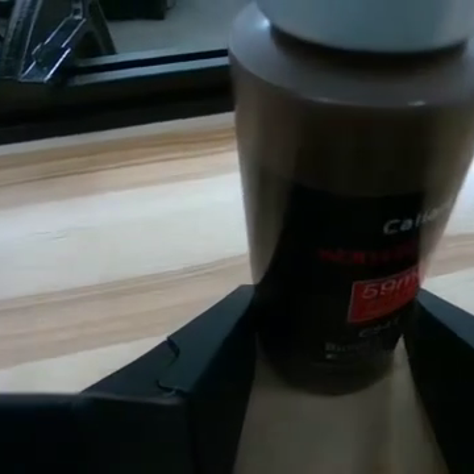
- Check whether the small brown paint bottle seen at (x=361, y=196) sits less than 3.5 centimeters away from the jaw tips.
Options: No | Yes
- No
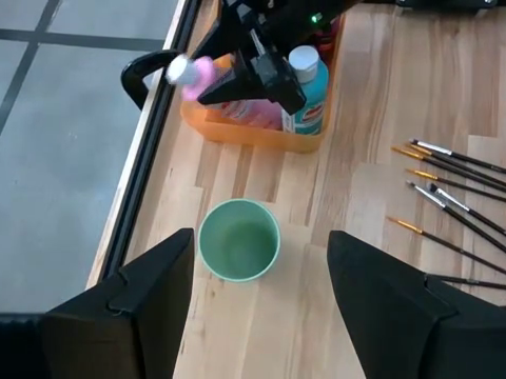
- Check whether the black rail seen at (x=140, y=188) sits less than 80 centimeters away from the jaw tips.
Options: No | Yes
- Yes
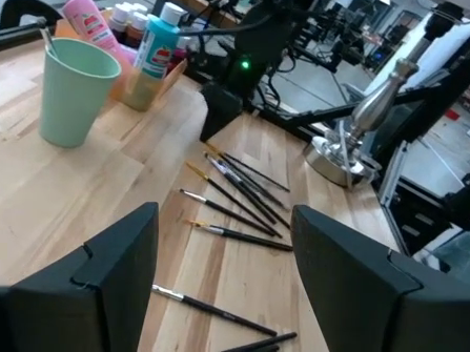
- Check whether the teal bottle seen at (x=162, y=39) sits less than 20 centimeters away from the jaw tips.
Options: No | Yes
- No
